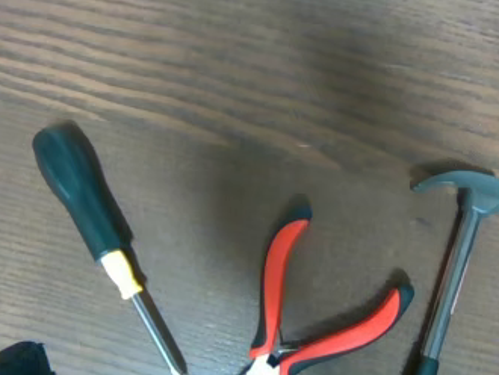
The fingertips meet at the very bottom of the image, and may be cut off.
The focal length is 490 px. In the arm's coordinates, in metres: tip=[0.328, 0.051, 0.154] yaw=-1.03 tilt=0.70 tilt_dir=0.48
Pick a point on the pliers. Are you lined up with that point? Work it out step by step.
Pliers: at (277, 365)
Spot straight below the gripper: (273, 341)
Error right in the image ≈ 0.002 m
Error up in the image ≈ -0.012 m
Image right, in the arm's axes = (cos(yaw), sin(yaw)) = (cos(-1.03), sin(-1.03)) = (0.515, -0.857)
Image up, in the arm's axes = (-sin(yaw), cos(yaw)) = (0.857, 0.515)
Move = error right × image right + error up × image up = 0.002 × (0.515, -0.857) + (-0.012) × (0.857, 0.515) = (-0.009, -0.008) m
New position = tip + move = (0.328, 0.051) + (-0.009, -0.008) = (0.319, 0.043) m
Length of the move = √((-0.009)² + (-0.008)²) = 0.012 m
Lined up (within 0.02 m)? 0.012 < 0.02, so yes
